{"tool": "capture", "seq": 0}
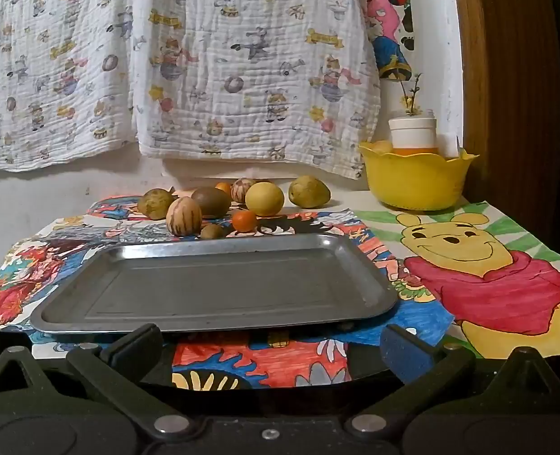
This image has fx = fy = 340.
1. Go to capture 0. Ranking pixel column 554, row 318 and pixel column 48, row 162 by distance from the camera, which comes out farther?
Pixel column 48, row 162
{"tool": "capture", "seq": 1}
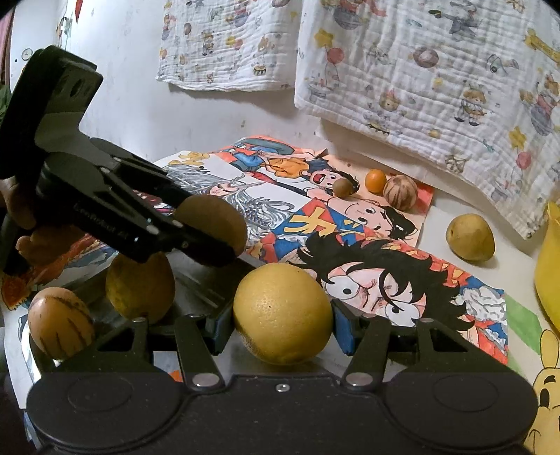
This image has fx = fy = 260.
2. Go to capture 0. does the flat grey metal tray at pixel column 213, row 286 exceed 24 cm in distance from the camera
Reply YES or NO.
YES
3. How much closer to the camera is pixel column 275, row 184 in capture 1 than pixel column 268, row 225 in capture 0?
11.4 cm
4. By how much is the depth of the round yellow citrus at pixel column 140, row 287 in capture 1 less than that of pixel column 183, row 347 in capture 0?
7.0 cm
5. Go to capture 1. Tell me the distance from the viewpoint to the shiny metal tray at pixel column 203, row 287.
20.6 cm
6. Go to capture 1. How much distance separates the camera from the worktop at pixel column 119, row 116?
91.4 cm
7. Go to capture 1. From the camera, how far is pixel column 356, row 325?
9.9 cm
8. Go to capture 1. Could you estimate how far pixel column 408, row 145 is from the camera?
32.8 cm
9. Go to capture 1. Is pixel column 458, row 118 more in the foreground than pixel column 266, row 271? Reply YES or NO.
NO
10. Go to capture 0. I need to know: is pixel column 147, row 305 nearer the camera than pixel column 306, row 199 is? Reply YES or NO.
YES
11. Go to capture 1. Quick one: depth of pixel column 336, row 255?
25.5 cm
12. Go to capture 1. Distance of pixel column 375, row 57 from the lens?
28.8 cm
